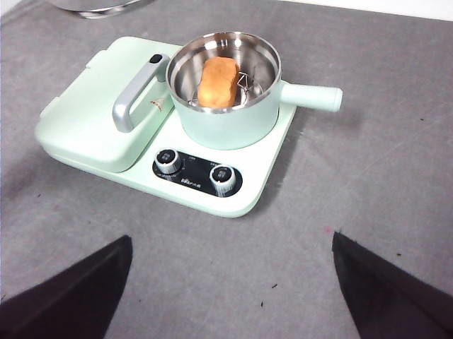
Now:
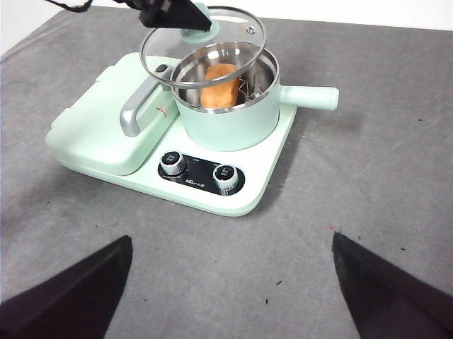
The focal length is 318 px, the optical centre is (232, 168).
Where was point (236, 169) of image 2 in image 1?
[234, 170]
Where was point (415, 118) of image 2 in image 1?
[417, 117]
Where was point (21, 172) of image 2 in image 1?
[10, 162]
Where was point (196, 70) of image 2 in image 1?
[192, 62]
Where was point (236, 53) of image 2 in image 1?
[236, 44]
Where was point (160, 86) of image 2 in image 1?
[155, 77]
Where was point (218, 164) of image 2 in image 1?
[215, 164]
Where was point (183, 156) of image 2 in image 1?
[179, 154]
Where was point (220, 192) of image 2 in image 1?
[217, 193]
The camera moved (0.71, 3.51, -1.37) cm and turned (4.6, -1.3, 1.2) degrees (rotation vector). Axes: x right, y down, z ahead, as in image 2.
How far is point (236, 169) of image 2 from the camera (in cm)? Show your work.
In image 1: (234, 170)
Lens distortion: small
Without the rotation = (234, 170) rotated by (-4.6, 1.3, -1.2) degrees = (242, 195)
Parallax in y = 195 − 169 = 26 px
Pixels from centre = 195 − 168 = 27 px
Depth = (focal length × move down − pixels from centre × move ahead) ÷ parallax = (318 × 3.51 − 27 × (-1.37)) ÷ 26 = (1116.18 − (-36.99)) ÷ 26 = 1153.17 ÷ 26 = 44.4 cm
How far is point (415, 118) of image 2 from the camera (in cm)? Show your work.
In image 1: (417, 117)
Lens distortion: small
Without the rotation = (417, 117) rotated by (-4.6, 1.3, -1.2) degrees = (424, 138)
Parallax in y = 138 − 118 = 20 px
Pixels from centre = 138 − 168 = -30 px
Depth = (focal length × move down − pixels from centre × move ahead) ÷ parallax = (318 × 3.51 − (-30) × (-1.37)) ÷ 20 = (1116.18 − 41.1) ÷ 20 = 1075.08 ÷ 20 = 53.8 cm
